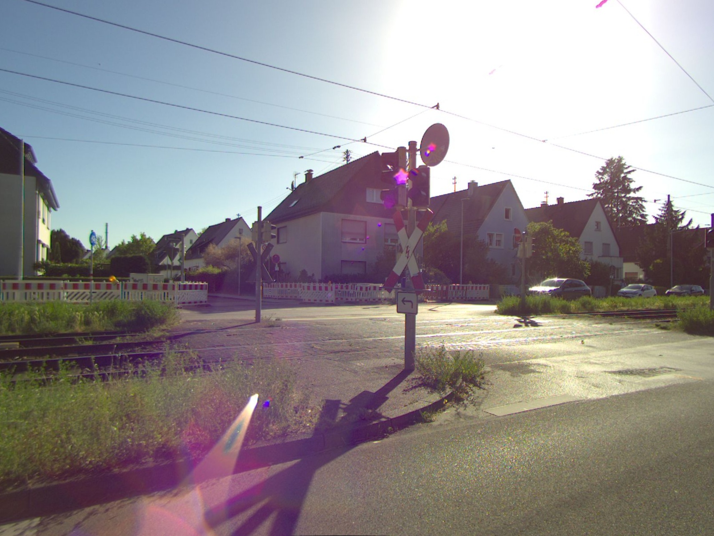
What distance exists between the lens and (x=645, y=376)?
21.3 ft

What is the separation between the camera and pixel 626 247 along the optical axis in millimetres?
61276

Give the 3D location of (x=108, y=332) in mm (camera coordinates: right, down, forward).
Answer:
(-5719, 1418, 9924)

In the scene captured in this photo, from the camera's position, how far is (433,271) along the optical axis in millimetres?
35539

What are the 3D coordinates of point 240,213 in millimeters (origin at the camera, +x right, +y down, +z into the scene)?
(-16214, -7196, 60455)

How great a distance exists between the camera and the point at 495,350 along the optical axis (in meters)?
8.27

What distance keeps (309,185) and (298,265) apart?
8808 millimetres

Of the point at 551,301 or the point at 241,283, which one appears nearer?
the point at 551,301

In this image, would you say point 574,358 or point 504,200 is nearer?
point 574,358

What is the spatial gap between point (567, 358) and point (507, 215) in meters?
39.5

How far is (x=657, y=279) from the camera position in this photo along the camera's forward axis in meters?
50.8

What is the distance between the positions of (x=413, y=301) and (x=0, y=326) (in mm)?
9646

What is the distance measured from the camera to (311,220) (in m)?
34.7

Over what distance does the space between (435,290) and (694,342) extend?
19.2m

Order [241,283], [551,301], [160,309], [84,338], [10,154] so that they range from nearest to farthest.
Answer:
[84,338] → [160,309] → [551,301] → [10,154] → [241,283]

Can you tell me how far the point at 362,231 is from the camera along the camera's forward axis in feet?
117

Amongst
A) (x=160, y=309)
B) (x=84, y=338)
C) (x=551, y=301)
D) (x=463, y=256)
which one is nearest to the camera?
(x=84, y=338)

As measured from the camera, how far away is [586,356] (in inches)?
323

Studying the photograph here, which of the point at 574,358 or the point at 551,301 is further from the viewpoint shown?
the point at 551,301

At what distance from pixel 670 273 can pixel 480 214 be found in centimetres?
2429

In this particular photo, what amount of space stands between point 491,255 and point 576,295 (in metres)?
15.2

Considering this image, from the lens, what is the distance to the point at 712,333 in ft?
38.8

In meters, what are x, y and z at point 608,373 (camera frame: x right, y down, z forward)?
(3.79, 1.53, 6.73)
